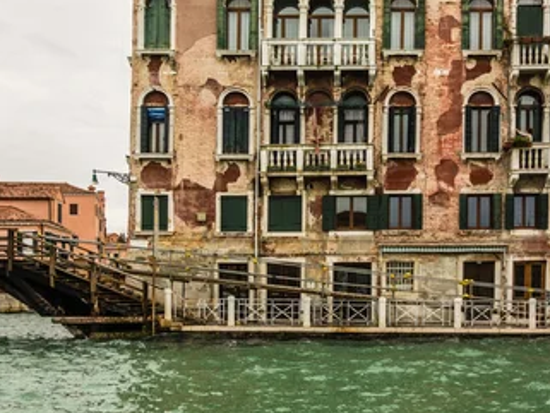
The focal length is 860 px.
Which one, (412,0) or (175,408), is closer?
(175,408)

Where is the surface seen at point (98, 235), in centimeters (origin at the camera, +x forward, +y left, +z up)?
(7265, 1484, -243)

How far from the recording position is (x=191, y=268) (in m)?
24.5

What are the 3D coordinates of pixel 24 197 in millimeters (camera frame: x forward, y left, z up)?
(60959, 17681, 623)

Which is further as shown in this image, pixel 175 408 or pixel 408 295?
pixel 408 295

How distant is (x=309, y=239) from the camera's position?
1076 inches

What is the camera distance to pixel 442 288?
88.0 feet

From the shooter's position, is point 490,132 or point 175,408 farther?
point 490,132

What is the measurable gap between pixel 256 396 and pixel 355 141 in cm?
1361

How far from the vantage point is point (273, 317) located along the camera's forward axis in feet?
82.8

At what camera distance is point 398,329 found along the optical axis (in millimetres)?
22712

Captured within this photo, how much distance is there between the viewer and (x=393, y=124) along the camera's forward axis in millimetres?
27358

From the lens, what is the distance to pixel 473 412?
46.6 feet

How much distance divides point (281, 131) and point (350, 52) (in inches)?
132

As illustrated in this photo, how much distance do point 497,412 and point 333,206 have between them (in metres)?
13.6

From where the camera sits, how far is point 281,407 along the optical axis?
47.6 feet

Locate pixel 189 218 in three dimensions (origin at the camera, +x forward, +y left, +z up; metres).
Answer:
(27.33, 2.71, -0.37)

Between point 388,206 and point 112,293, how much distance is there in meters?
8.99

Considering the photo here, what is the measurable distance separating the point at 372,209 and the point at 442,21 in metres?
6.42

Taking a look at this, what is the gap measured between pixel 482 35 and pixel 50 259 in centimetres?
1494

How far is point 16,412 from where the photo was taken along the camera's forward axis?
1422 cm
